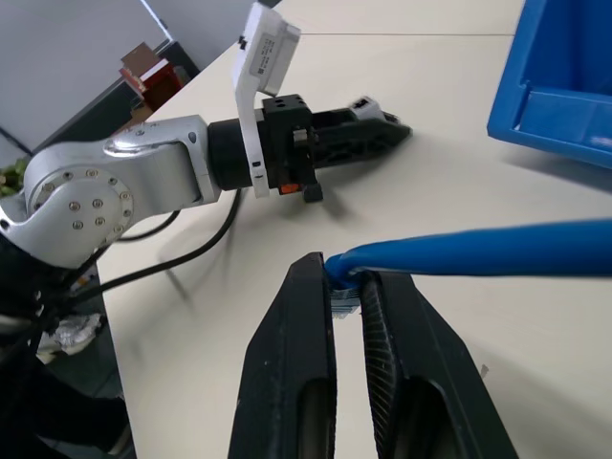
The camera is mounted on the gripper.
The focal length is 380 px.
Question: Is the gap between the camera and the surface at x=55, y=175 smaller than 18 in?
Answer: Yes.

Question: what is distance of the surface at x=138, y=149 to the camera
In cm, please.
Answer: 23.8

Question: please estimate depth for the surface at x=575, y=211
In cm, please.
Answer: 17.7

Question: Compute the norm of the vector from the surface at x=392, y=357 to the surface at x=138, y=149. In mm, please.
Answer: 224

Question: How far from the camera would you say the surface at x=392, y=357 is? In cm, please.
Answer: 6.3

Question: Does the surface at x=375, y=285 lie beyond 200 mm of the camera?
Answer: No.

